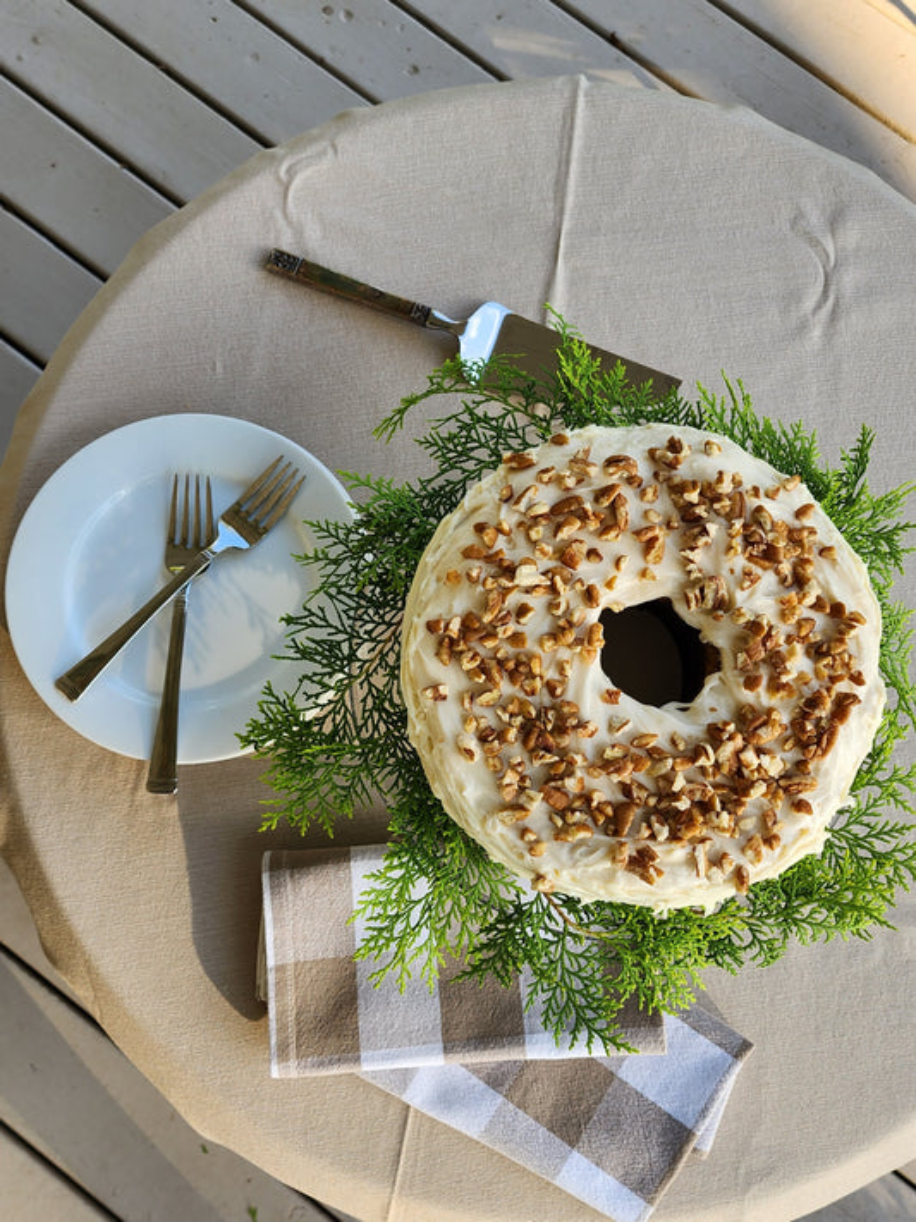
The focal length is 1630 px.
If you stretched a string from the white ceramic plate near column 124, row 566 straight to the silver fork near column 177, row 559, how long would it be? [inches] Answer in a sentence. -> In the real scene, the white ceramic plate near column 124, row 566 and the silver fork near column 177, row 559 are separated by 1.3 inches, point to point.
Less than 19 inches between the lens and the white ceramic plate near column 124, row 566? True or false? -> false
Tell me the distance from the viewpoint to pixel column 741, row 186. [inches] Answer in a sentence. -> Pixel column 741, row 186 appears at a camera distance of 40.6 inches.
Is the silver fork near column 177, row 559 less than 20 inches away from where the picture was taken? True or false? -> false
In the actual world, pixel column 466, row 158 is how far from pixel column 557, row 719? [inches] Answer in a sentence. -> Pixel column 557, row 719 lies at a distance from pixel column 466, row 158 of about 16.3 inches.
